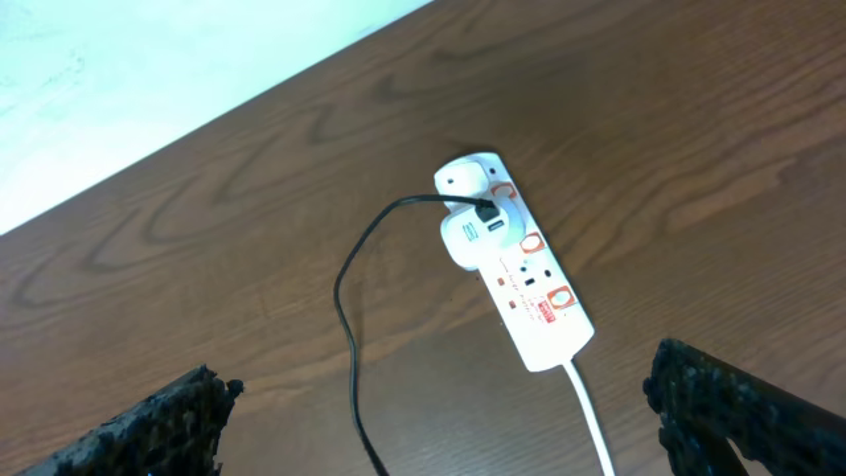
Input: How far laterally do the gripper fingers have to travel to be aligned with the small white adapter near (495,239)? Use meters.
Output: 0.062 m to the right
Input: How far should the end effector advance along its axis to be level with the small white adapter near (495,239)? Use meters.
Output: 0.257 m
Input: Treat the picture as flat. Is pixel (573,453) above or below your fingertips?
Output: below
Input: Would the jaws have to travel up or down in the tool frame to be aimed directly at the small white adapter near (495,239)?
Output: down
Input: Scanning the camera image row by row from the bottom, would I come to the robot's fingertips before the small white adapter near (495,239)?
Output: yes
